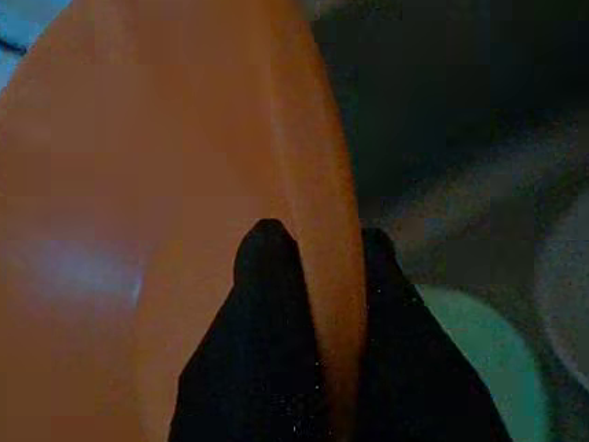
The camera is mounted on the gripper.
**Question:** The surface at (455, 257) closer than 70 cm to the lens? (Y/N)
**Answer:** Y

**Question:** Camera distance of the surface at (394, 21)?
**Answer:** Depth: 29.6 cm.

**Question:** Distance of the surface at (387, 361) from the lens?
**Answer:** Looks like 6.4 cm.

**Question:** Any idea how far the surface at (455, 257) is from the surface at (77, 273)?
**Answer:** ~23.6 cm

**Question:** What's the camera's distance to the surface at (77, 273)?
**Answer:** 19.6 cm.

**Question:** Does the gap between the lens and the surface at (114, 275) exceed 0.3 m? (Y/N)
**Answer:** N

